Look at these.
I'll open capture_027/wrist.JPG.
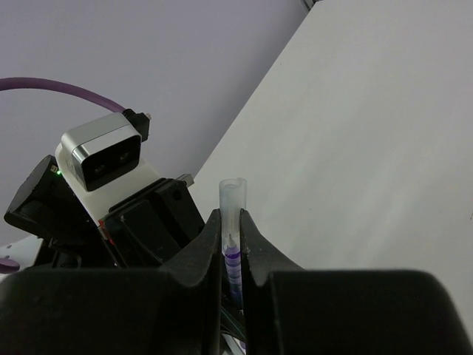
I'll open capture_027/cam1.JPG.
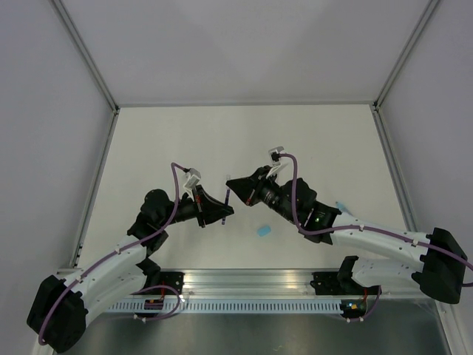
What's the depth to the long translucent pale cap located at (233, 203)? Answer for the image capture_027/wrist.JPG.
142 millimetres
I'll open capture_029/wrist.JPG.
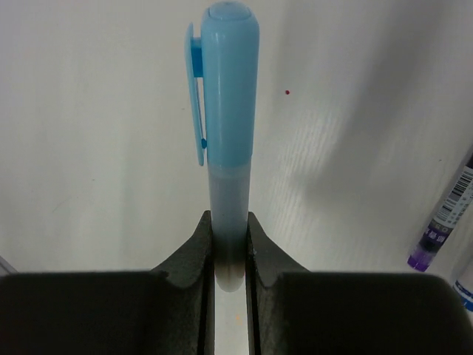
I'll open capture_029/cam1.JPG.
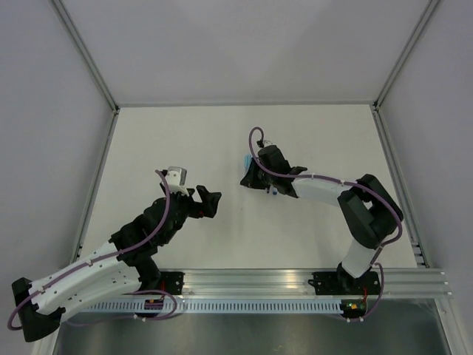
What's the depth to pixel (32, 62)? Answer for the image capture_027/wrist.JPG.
528 millimetres
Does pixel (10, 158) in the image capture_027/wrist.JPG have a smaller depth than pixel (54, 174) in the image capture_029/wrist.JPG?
no
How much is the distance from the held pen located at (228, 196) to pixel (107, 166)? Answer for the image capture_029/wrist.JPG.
232 millimetres
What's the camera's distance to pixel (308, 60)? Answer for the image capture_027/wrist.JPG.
638 millimetres
